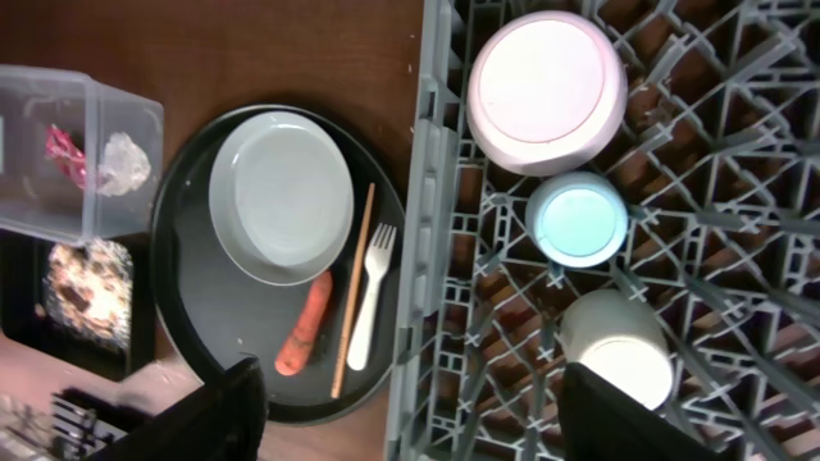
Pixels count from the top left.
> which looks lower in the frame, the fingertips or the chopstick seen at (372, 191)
The fingertips
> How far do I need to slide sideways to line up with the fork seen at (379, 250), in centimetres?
Left: 2.9 centimetres
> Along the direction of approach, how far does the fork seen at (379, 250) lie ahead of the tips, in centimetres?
30.2 centimetres
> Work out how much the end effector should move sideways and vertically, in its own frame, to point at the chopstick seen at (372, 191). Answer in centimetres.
Left: 3.7 centimetres, down: 6.9 centimetres
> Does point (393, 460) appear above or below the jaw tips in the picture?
Below
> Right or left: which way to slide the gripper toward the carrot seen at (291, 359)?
Left
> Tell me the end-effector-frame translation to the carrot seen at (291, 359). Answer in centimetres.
Left: 12.6 centimetres, down: 24.1 centimetres, forward: 27.6 centimetres
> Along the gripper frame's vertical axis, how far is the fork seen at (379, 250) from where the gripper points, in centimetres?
Down: 12.2 centimetres
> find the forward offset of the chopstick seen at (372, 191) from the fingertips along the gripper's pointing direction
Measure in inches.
13.0 inches
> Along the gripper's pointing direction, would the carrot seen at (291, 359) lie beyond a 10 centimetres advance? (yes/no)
Yes
